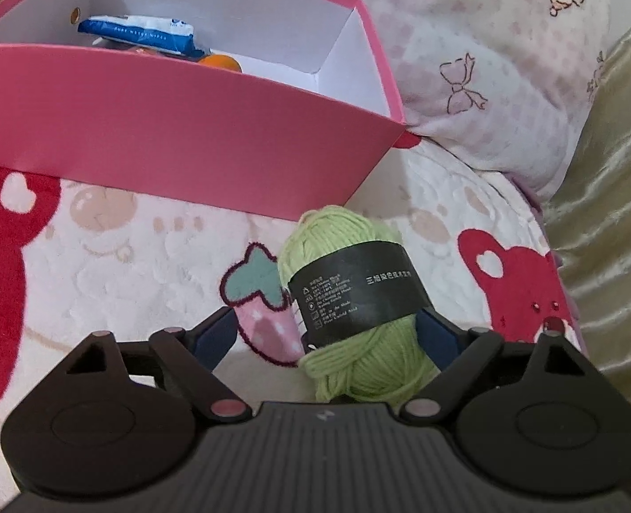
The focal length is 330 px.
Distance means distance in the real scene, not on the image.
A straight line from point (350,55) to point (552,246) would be sixty-nine centimetres long.
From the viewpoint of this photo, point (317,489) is four centimetres away.
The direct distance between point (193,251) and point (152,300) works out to four centimetres.
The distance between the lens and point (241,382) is seventeen centimetres.
